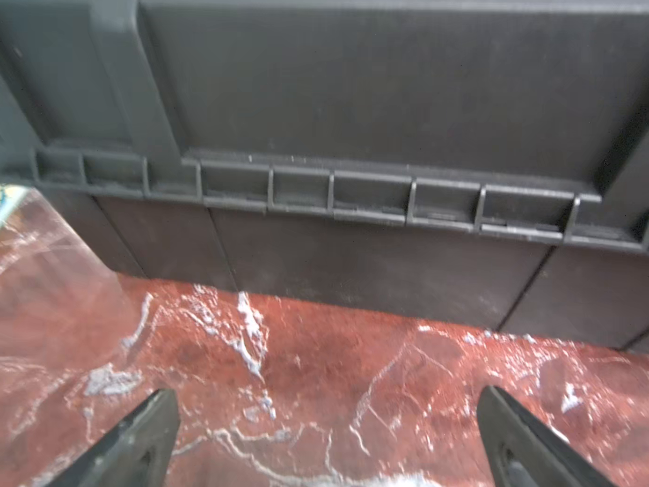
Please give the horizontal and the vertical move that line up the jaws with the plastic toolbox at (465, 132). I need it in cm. right: 4.9 cm / up: 6.4 cm
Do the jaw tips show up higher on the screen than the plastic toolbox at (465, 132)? no
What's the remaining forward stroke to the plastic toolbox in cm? 5.1 cm
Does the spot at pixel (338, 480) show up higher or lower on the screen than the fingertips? lower
